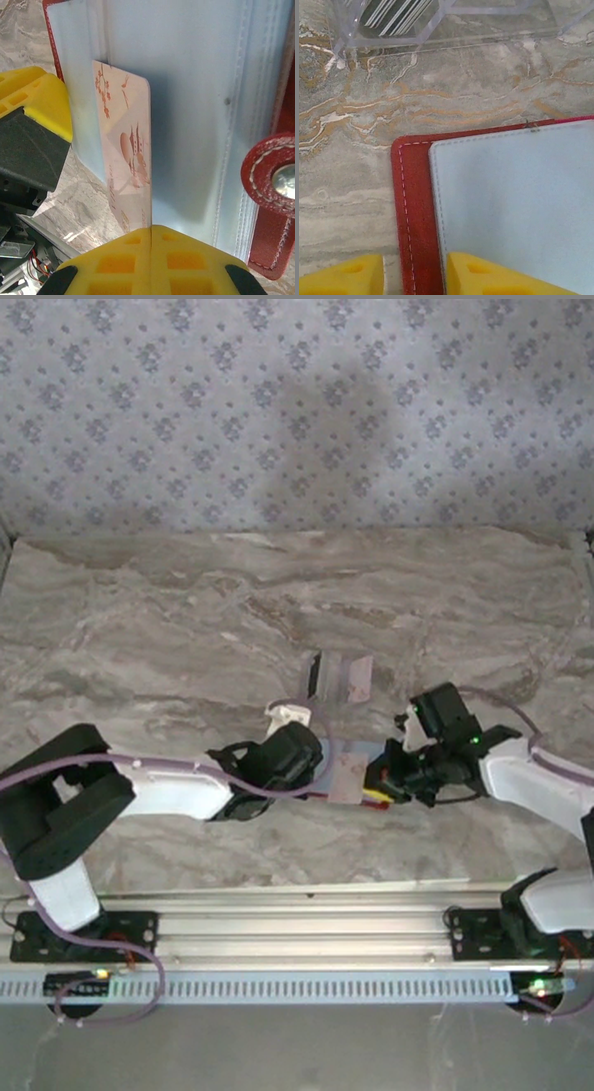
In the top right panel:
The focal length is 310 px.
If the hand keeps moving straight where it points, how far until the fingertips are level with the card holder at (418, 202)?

1.7 cm.

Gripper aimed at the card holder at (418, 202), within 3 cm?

Yes.

